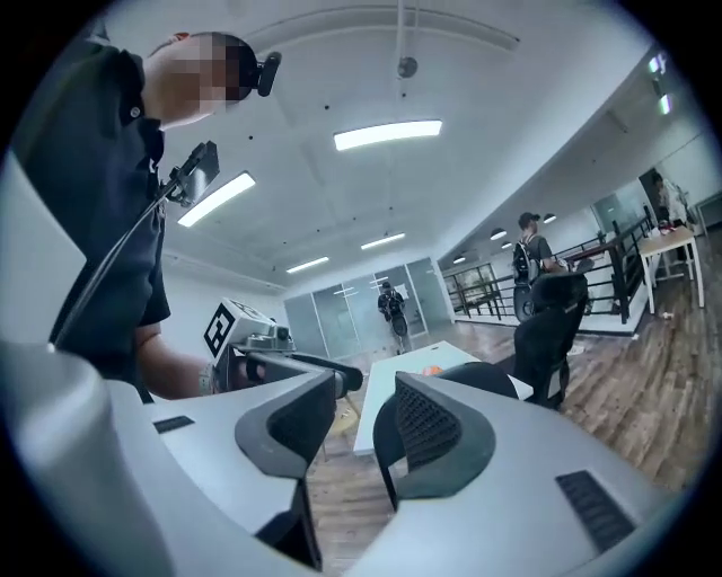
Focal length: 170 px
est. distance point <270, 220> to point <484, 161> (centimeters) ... 432.0
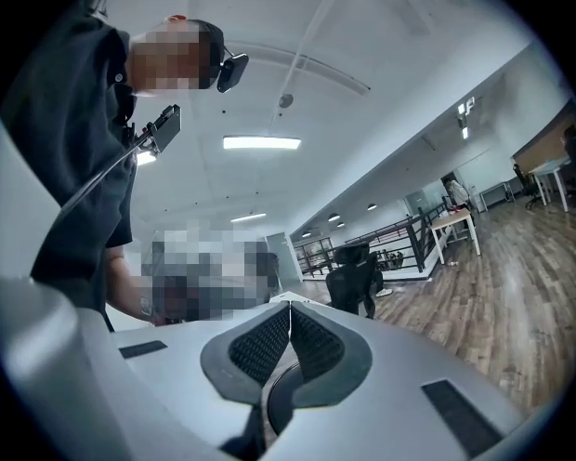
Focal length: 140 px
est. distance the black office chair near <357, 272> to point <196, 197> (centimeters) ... 446.3
